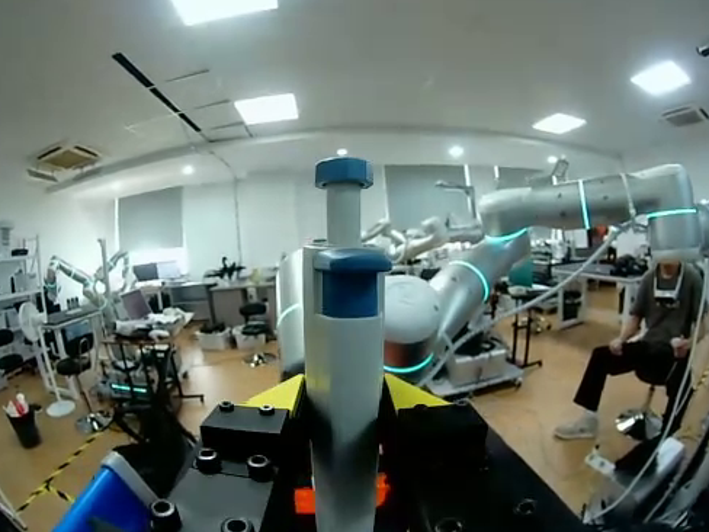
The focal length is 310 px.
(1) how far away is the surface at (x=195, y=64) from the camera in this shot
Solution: 1712 mm
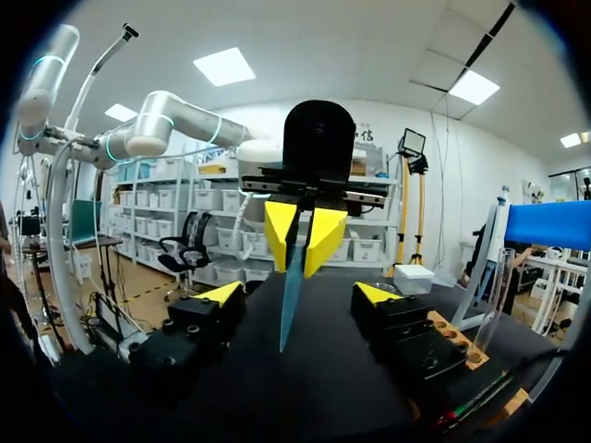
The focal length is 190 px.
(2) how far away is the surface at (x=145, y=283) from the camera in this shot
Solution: 1792 mm
